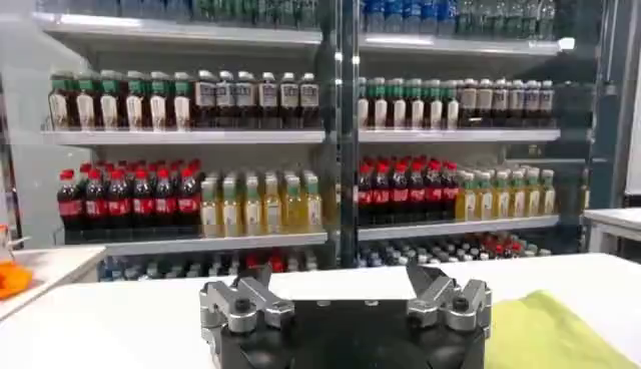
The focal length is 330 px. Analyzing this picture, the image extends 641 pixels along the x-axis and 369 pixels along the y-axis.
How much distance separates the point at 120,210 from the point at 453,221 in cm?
119.4

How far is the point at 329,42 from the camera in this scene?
3.625 feet

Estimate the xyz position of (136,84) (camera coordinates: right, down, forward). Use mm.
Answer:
(-603, -339, 1071)

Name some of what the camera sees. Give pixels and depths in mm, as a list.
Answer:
- shirt [546,331]: 444 mm

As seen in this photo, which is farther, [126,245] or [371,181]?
[371,181]

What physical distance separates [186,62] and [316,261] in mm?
941

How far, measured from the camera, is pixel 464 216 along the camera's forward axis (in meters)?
1.311

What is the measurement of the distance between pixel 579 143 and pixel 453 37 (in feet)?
2.140

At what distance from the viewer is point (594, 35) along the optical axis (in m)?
1.232

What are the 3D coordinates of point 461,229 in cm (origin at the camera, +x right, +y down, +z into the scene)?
(54.1, 15.6, 127.7)

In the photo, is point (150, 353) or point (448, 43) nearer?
point (150, 353)

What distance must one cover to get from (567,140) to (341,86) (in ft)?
3.258

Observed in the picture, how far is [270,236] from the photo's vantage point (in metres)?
1.154

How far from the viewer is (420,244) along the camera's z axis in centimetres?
149.5

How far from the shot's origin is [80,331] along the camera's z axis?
0.464 m

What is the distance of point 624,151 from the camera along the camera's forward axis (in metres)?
2.171

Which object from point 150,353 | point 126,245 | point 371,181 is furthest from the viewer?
point 371,181

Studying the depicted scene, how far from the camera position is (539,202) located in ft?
4.492
